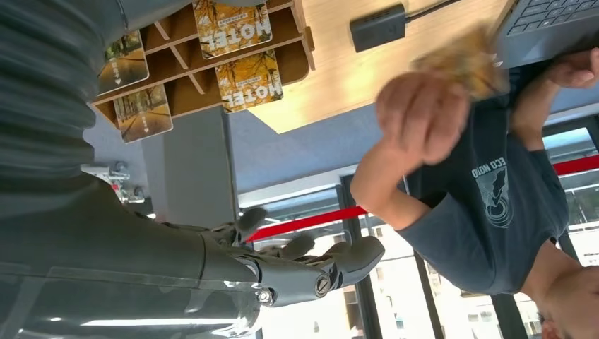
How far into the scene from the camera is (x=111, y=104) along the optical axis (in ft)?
0.872

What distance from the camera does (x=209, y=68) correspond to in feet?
0.850
